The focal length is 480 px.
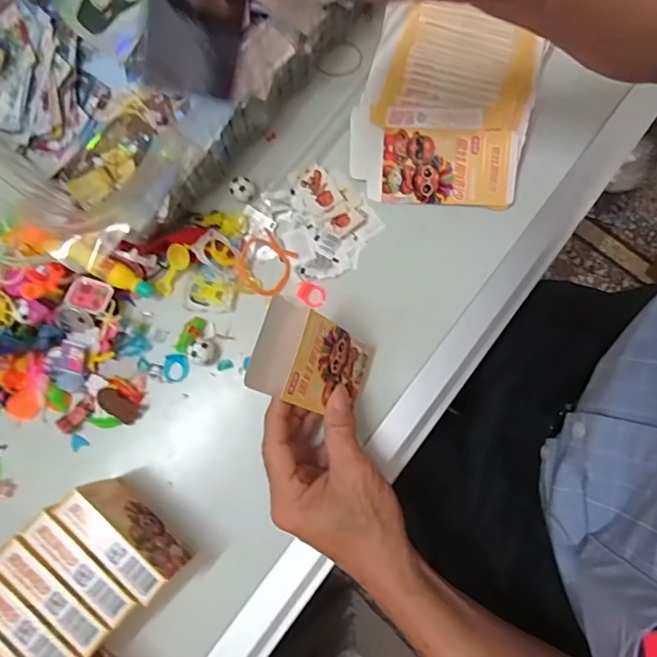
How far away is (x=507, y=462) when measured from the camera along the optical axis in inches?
19.10

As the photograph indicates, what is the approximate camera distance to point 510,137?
41.5 centimetres

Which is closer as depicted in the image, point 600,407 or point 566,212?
point 600,407

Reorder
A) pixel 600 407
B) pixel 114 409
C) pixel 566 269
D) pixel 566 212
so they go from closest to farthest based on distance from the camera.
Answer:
pixel 600 407
pixel 114 409
pixel 566 212
pixel 566 269

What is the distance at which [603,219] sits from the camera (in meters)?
1.16

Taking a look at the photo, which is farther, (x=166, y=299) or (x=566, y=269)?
(x=566, y=269)

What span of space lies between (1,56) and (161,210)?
0.655 ft

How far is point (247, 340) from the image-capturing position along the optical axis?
0.42 m

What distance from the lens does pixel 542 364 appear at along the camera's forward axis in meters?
0.52

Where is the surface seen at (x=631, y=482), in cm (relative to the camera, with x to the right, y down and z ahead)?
(17.9, 9.0, 27.9)

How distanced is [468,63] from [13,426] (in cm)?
50.2

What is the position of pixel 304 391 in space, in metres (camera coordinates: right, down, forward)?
(-0.016, 0.044, 0.339)

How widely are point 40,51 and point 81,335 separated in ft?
0.78

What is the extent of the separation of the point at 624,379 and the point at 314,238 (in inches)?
10.54

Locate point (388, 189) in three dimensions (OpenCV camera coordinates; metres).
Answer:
(0.055, -0.128, 0.435)

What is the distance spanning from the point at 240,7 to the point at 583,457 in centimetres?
32.7

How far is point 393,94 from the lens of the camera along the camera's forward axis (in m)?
0.41

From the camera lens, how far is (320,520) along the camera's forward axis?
32.3 cm

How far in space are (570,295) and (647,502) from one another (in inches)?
13.36

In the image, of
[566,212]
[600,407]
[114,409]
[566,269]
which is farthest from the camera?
[566,269]

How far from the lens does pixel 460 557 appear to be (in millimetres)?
453

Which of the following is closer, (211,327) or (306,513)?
(306,513)

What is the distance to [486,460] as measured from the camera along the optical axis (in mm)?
494
